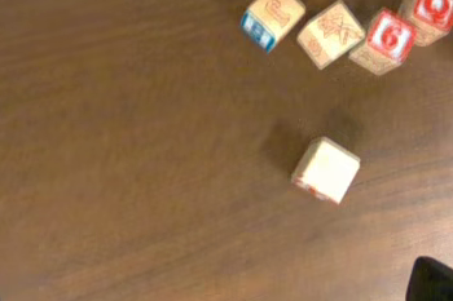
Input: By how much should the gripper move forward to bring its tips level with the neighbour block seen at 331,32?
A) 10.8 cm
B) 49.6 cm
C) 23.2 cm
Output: C)
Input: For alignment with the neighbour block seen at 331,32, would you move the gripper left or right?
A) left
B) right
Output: B)
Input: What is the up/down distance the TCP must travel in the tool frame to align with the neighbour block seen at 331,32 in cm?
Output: Up: 0.6 cm.
